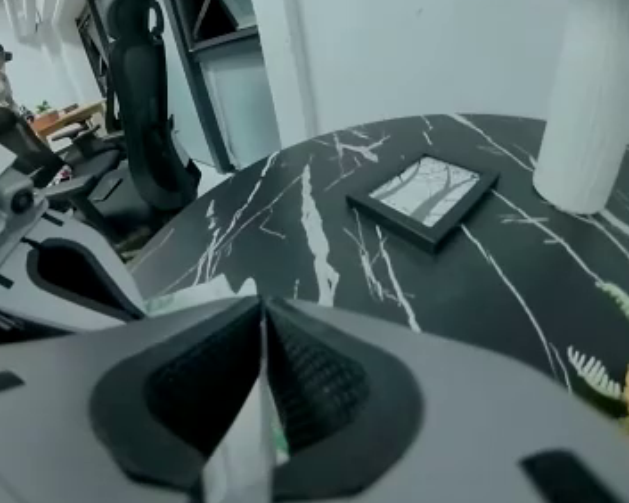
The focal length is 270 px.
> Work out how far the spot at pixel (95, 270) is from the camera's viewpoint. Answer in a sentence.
The camera is 155 mm from the spot at pixel (95, 270).
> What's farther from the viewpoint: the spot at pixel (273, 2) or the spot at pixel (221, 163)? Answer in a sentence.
The more distant is the spot at pixel (221, 163).
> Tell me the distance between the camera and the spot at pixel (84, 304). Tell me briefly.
Around 136 mm.
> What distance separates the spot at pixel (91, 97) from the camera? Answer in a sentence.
Its depth is about 2449 mm.
